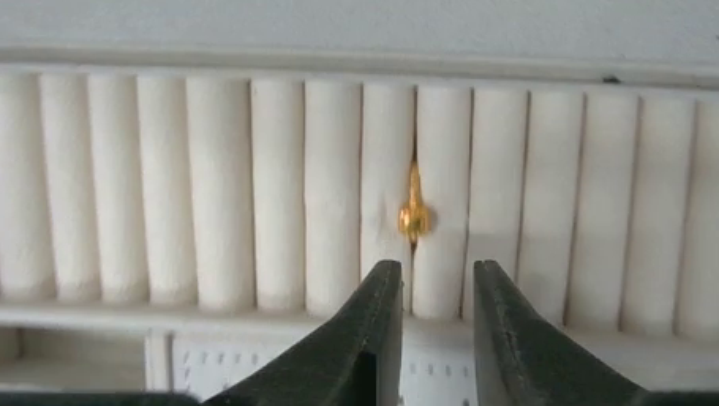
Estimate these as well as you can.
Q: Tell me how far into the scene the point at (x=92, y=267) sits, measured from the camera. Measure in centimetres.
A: 18.7 centimetres
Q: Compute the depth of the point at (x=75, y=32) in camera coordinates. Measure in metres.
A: 0.163 metres
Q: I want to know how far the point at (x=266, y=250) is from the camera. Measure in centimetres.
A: 17.8 centimetres
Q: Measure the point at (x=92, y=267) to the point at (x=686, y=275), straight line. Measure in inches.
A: 5.9 inches
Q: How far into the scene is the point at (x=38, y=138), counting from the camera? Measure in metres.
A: 0.184 metres
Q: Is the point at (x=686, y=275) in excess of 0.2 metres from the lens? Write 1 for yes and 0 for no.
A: 0
